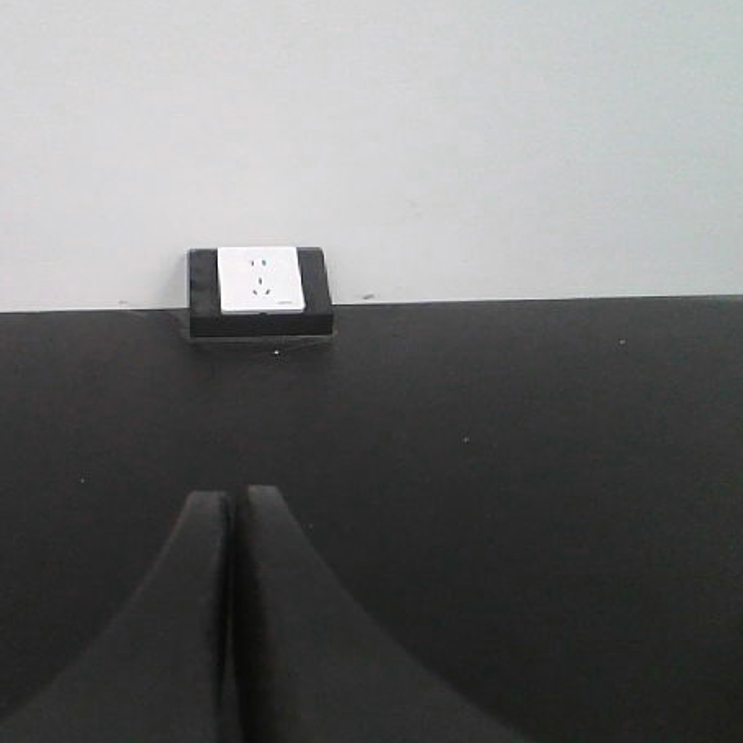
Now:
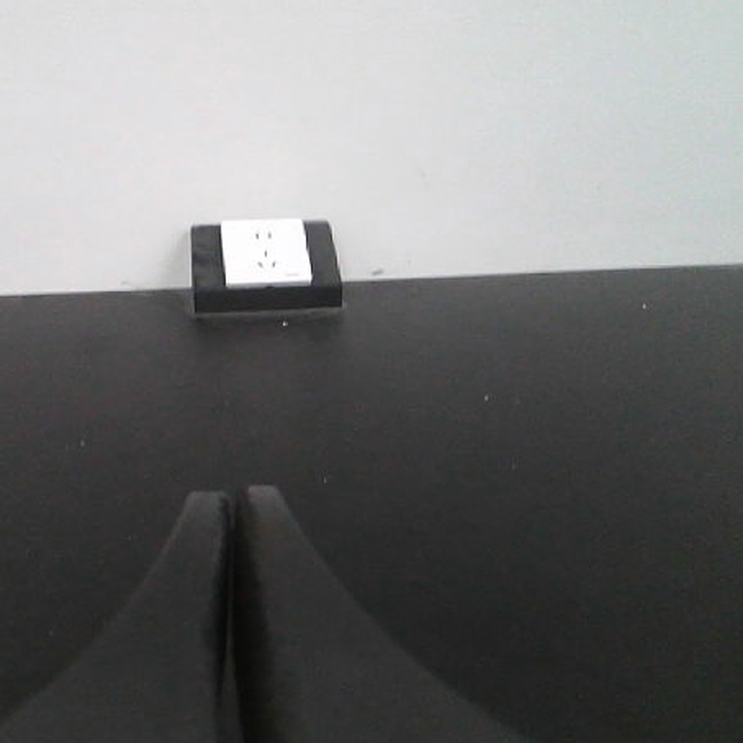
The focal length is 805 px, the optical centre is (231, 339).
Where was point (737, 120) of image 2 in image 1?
[720, 158]
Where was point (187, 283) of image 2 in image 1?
[183, 306]
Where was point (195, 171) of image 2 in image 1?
[193, 196]
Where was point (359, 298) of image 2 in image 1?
[349, 323]
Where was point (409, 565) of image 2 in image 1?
[387, 610]
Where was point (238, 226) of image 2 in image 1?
[233, 253]
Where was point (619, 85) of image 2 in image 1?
[606, 123]
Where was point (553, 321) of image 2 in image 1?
[535, 354]
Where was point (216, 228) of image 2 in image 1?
[213, 253]
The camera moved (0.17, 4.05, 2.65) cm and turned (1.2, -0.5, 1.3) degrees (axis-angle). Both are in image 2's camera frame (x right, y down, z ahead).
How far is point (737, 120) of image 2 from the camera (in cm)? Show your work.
In image 1: (720, 158)
Lens distortion: small
Without the rotation = (720, 158) rotated by (-1.2, 0.5, -1.3) degrees = (723, 164)
Parallax in y = 164 - 120 = 44 px
Pixels from centre = 164 - 339 = -175 px
Depth = (focal length · move down - pixels from centre · move ahead) / parallax = (805 · 4.05 - (-175) · 2.65) / 44 = (3260.25 - (-463.75)) / 44 = 3724 / 44 = 84.6 cm
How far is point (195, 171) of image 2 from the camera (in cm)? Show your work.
In image 1: (193, 196)
Lens distortion: small
Without the rotation = (193, 196) rotated by (-1.2, 0.5, -1.3) degrees = (197, 214)
Parallax in y = 214 - 171 = 43 px
Pixels from centre = 214 - 339 = -125 px
Depth = (focal length · move down - pixels from centre · move ahead) / parallax = (805 · 4.05 - (-125) · 2.65) / 43 = (3260.25 - (-331.25)) / 43 = 3591.5 / 43 = 83.5 cm
